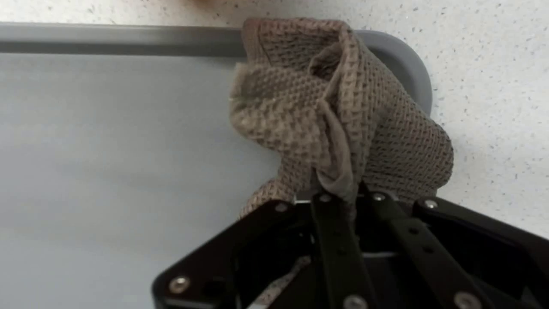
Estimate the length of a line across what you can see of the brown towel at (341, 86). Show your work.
Actual size ≈ 7.6 cm
Endpoints: (340, 196), (342, 21)
Size in the image = √((342 − 340)² + (196 − 21)²) = 175 px
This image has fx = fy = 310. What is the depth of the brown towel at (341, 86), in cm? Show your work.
Distance = focal length × actual size ÷ size in the image = 310 × 7.6 ÷ 175 = 13.5 cm
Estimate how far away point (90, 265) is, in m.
0.285
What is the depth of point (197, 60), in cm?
22.4
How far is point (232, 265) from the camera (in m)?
0.090
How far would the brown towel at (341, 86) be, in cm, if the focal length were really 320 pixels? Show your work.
Distance = focal length × actual size ÷ size in the image = 320 × 7.6 ÷ 175 = 13.9 cm
